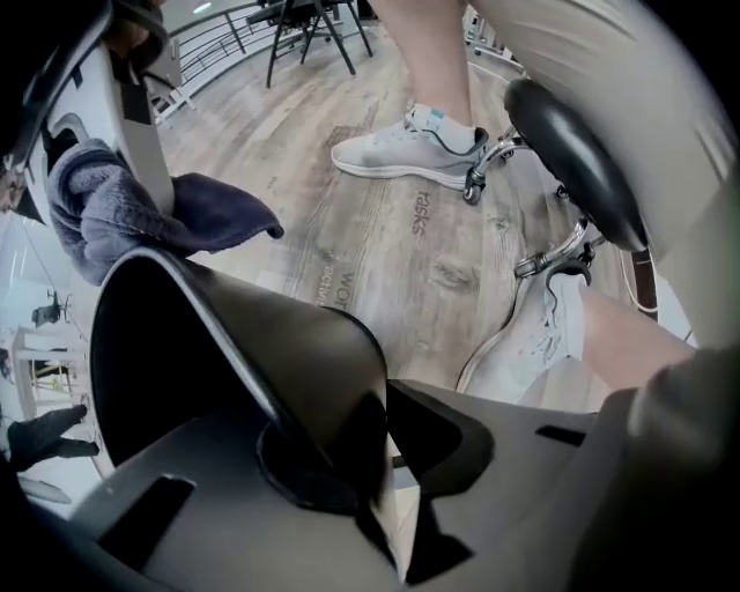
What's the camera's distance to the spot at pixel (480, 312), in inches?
Approximately 10.7 in.
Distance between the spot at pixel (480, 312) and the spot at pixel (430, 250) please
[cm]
I'd say 13.9 cm.
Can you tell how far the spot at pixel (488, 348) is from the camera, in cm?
I'd estimate 24.0 cm.
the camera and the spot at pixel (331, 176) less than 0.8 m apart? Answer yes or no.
Yes
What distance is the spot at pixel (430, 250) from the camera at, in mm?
Its depth is about 293 mm.
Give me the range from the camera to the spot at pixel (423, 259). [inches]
11.4 in, roughly.
